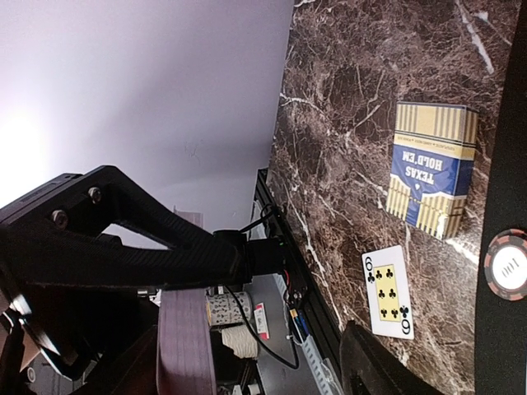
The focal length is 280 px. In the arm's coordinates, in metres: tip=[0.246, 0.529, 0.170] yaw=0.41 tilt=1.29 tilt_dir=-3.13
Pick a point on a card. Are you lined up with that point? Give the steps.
Card: pixel (384, 269)
Going straight down, the gripper lands at: (484, 271)
Offset right in the image: about -0.107 m
Offset up in the image: about -0.026 m
Image right, in the arm's axes = (cos(yaw), sin(yaw)) = (cos(0.41), sin(0.41)) = (0.917, 0.399)
Image up, in the arm's axes = (-sin(yaw), cos(yaw)) = (-0.399, 0.917)
Move = offset right * image right + offset up * image up = -0.107 * (0.917, 0.399) + (-0.026) * (-0.399, 0.917) = (-0.088, -0.067) m
Goal = tip + move = (0.246, 0.529) + (-0.088, -0.067) = (0.158, 0.462) m
Distance to move = sqrt((-0.088)^2 + (-0.067)^2) = 0.111 m
Lined up (within 0.02 m)? 0.111 >= 0.02, so no
